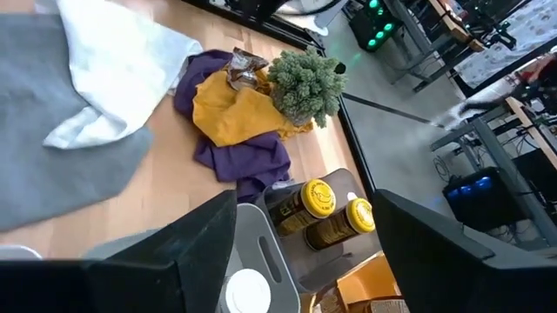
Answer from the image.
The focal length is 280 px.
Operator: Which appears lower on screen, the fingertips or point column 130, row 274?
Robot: point column 130, row 274
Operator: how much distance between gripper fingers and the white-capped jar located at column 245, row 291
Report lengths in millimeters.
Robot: 182
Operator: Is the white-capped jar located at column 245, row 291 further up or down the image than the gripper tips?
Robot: down
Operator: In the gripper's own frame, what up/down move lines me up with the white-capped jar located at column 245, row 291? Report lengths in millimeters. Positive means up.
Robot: -148
